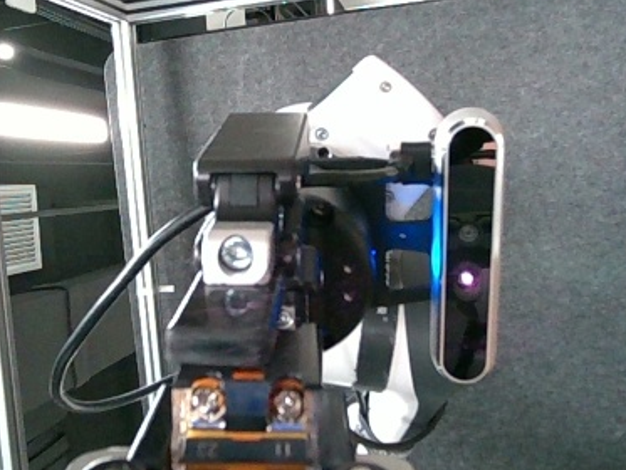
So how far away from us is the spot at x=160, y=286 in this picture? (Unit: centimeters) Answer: 155.4 cm.
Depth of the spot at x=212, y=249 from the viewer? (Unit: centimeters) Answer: 17.3 cm.
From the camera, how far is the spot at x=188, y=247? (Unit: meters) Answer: 1.535 m.
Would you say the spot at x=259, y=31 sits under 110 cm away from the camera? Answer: No.
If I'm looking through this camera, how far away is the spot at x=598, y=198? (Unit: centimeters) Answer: 133.2 cm.
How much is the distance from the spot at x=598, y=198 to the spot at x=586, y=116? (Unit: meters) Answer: 0.170 m.
